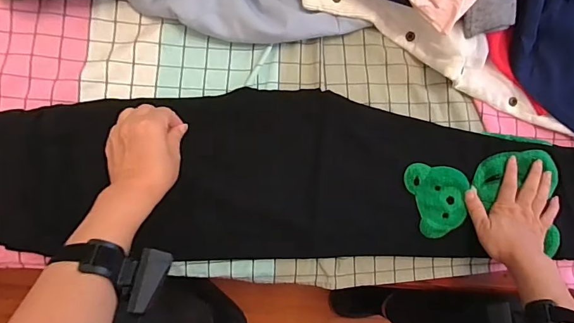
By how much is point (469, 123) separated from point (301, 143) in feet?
0.883

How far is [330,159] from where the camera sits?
58.6cm

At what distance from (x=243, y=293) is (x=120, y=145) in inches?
26.12

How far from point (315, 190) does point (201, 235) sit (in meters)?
0.168

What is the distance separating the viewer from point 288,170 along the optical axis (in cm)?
58.3

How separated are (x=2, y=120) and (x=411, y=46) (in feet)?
1.804

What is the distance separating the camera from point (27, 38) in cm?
59.1

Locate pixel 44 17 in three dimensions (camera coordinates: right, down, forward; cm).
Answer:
(-32.0, -18.9, 59.5)

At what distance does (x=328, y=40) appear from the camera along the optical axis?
2.035 feet

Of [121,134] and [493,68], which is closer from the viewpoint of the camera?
[121,134]

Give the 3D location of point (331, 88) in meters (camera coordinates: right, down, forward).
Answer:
(0.067, -0.106, 0.611)

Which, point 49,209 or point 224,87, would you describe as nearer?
point 49,209

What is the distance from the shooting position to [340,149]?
0.587 m

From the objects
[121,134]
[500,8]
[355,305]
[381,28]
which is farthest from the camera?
[355,305]

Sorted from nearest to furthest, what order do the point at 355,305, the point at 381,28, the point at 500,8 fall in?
the point at 500,8
the point at 381,28
the point at 355,305

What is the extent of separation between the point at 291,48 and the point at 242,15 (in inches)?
3.39

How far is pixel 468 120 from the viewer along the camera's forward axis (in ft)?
2.042

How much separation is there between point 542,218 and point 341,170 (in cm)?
31.6

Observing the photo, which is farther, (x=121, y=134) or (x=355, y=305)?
(x=355, y=305)

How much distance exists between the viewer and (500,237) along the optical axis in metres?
0.547

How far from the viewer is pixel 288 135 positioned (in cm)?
58.4

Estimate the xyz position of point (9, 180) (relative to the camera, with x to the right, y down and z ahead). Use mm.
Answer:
(-334, 25, 529)

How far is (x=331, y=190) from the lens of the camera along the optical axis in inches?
23.10
